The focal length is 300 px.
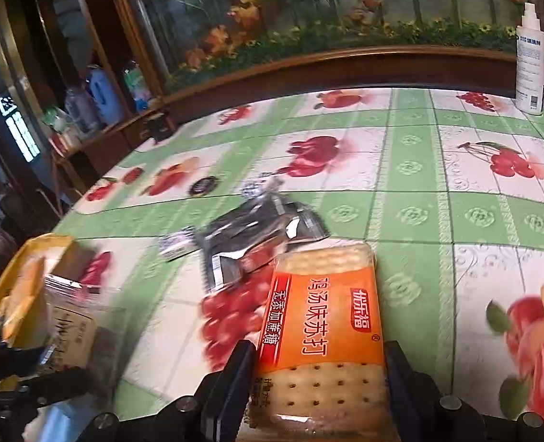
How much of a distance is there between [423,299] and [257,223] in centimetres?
11.7

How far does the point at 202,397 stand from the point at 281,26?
1307 millimetres

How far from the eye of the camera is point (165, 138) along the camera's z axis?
58.6 centimetres

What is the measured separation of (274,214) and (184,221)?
12.6cm

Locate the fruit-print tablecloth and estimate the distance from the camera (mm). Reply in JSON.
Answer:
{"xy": [500, 228], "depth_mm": 161}

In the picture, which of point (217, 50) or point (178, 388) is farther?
point (217, 50)

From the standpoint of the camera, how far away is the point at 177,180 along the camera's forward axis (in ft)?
1.240

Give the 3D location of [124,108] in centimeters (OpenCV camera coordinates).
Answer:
(-83.7, -65.6, 142.8)

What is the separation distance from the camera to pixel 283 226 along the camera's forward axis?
0.195 m

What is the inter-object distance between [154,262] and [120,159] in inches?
58.42

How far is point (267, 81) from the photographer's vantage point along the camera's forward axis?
44.70 inches

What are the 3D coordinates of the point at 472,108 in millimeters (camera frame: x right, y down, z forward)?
(263, -170, 318)

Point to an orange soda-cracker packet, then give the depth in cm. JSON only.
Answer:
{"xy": [323, 334], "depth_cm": 11.1}

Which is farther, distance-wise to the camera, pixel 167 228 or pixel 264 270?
pixel 167 228

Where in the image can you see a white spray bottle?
[530,61]

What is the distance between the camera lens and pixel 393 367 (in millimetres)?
87

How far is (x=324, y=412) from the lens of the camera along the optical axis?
0.275 ft

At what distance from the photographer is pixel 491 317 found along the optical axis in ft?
0.391

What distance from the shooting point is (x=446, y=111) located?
32.1 cm

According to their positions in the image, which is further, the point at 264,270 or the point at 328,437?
the point at 264,270
